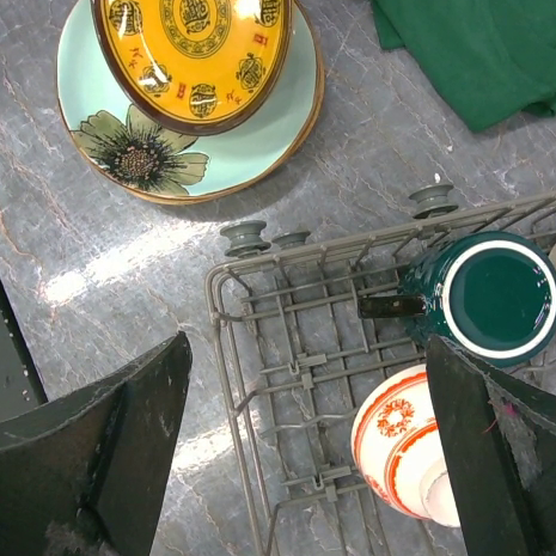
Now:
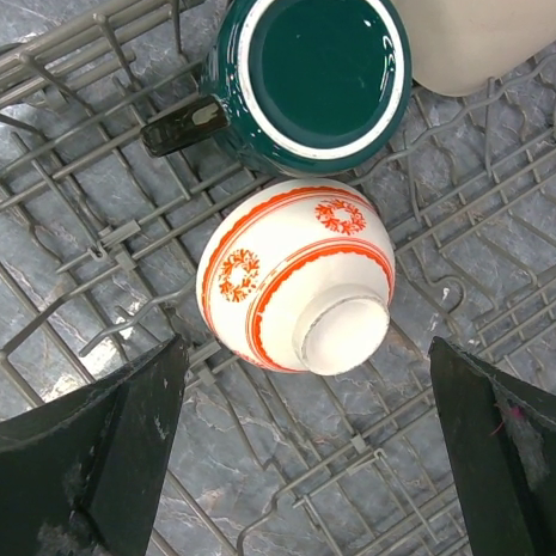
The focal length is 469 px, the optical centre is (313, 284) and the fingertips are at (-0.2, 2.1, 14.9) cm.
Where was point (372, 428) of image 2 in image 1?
out of view
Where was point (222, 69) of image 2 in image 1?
[433, 280]
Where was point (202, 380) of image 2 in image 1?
[327, 496]
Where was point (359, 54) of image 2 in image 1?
[526, 297]
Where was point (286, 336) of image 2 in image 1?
[417, 477]
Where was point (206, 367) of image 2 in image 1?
[333, 485]
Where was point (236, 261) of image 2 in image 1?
[396, 406]
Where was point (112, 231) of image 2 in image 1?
[307, 357]
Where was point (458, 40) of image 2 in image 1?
out of view
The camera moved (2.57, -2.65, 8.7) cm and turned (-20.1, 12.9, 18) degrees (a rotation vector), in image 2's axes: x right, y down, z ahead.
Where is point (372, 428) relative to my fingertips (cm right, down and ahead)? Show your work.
Match in image 1: out of view, so can't triangulate
Depth by eye ≈ 32.8 cm
Right of the camera = (x − centre x) × depth / focal length = (372 − 313) × 32.8 / 469 = 4.1 cm
Down from the camera = (y − centre y) × depth / focal length = (428 − 284) × 32.8 / 469 = 10.1 cm
Offset = (right, down, depth) − fingertips = (4.1, 10.1, 32.8) − (-0.2, 2.1, 14.9) = (4.3, 8.0, 17.9) cm
Between the fingers? no
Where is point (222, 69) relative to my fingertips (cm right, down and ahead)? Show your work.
Match in image 1: (433, 280)
Lens distortion: small
Without the rotation = (433, 280) rotated by (20.1, -12.9, -18) degrees = (296, 90)
Parallax in x = 296 − 222 = 74 px
Pixels from centre = 296 − 313 = -17 px
Depth = (focal length × move right − pixels from centre × move ahead) / parallax = (469 × 2.57 − (-17) × 8.7) / 74 = (1205.33 − (-147.9)) / 74 = 1353.23 / 74 = 18.3 cm
Right of the camera = (x − centre x) × depth / focal length = (222 − 313) × 18.3 / 469 = -3.6 cm
Down from the camera = (y − centre y) × depth / focal length = (69 − 284) × 18.3 / 469 = -8.4 cm
Offset = (right, down, depth) − fingertips = (-3.6, -8.4, 18.3) − (-0.2, 2.1, 14.9) = (-3.4, -10.5, 3.4) cm
Between the fingers? no
